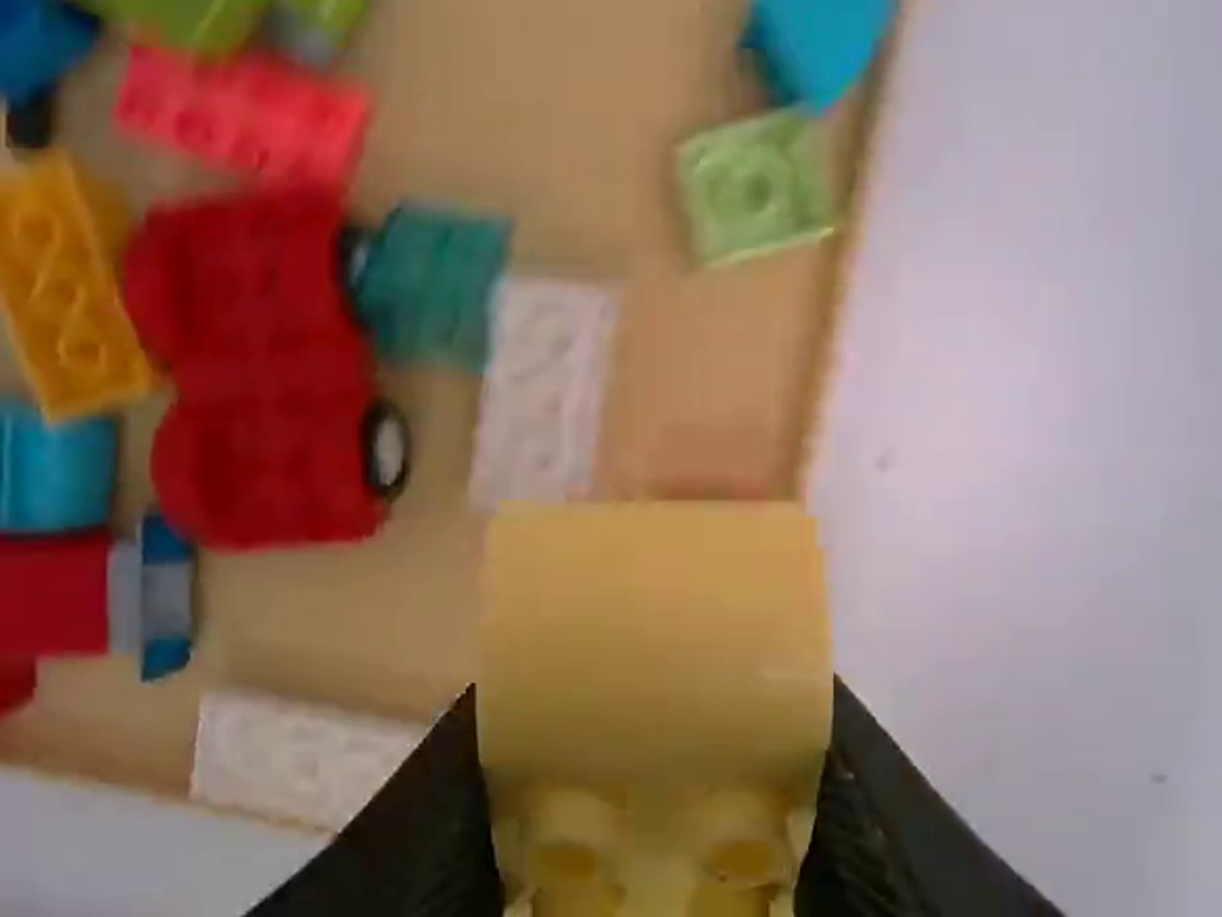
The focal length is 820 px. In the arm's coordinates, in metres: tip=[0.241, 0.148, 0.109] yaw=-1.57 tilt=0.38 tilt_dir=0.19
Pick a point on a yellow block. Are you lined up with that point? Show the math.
Yellow block: pixel (51, 226)
Spot straight below the gripper: (655, 719)
Offset right in the picture ≈ -0.168 m
Offset up in the picture ≈ 0.077 m
Picture right, in the arm's axes = (cos(yaw), sin(yaw)) = (cos(-1.57), sin(-1.57)) = (0.001, -1.000)
Picture up, in the arm's axes = (-sin(yaw), cos(yaw)) = (1.000, 0.001)
Move = offset right × picture right + offset up × picture up = -0.168 × (0.001, -1.000) + 0.077 × (1.000, 0.001) = (0.077, 0.168) m
New position = tip + move = (0.241, 0.148) + (0.077, 0.168) = (0.318, 0.316) m
Distance to move = √(0.077² + 0.168²) = 0.185 m
Lined up (within 0.02 m)? 0.185 ≥ 0.02, so no
